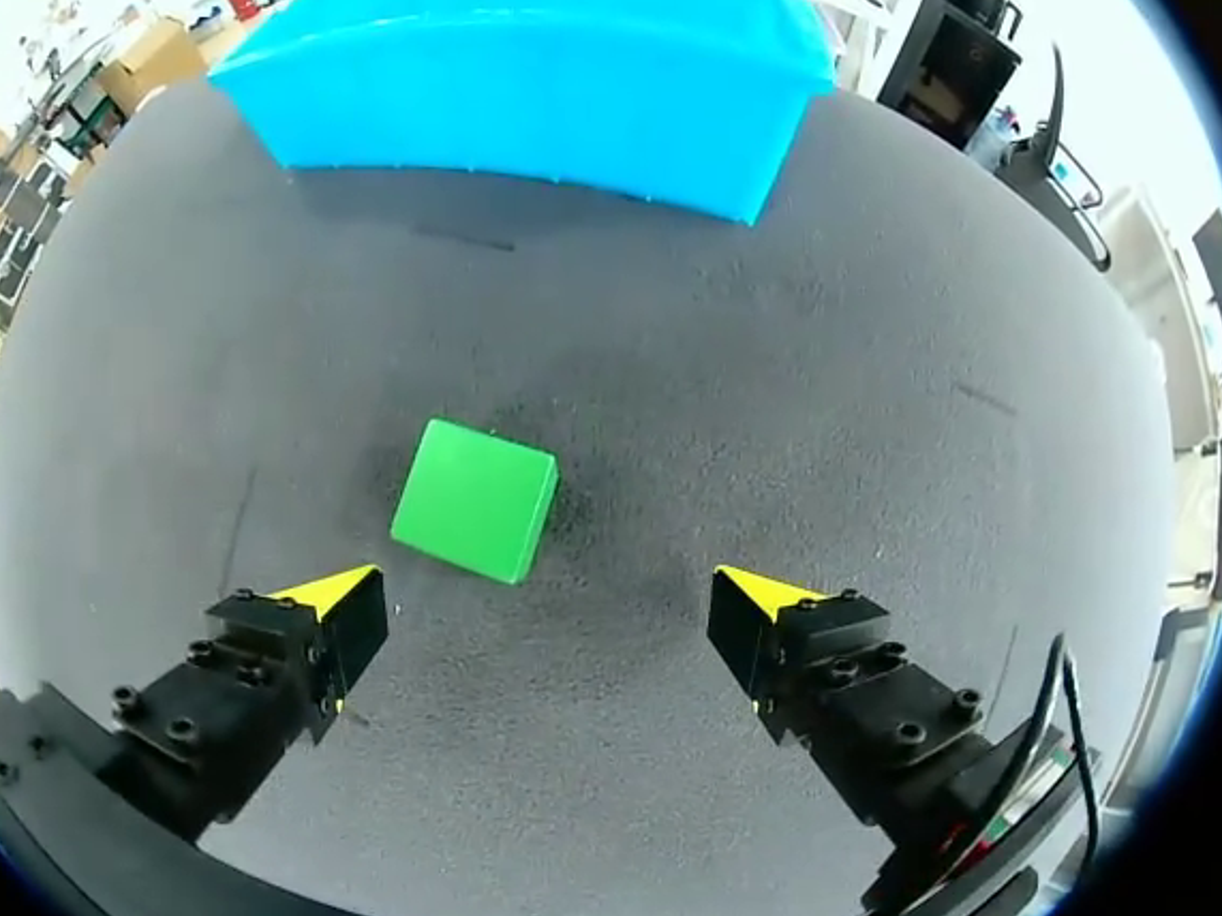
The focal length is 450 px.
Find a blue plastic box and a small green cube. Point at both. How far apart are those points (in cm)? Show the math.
Blue plastic box: at (647, 60), depth ≈ 9.1 cm
Small green cube: at (480, 489), depth ≈ 9.2 cm
Gap across the image ≈ 11.6 cm
Depth gap = 9.2 - 9.1 = 0.1 cm
Distance = √(gap across the image² + depth gap²) = √(11.6² + 0.1²) = 11.6 cm
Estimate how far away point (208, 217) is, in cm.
15.9
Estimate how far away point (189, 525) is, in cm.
11.9
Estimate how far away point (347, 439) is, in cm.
12.5
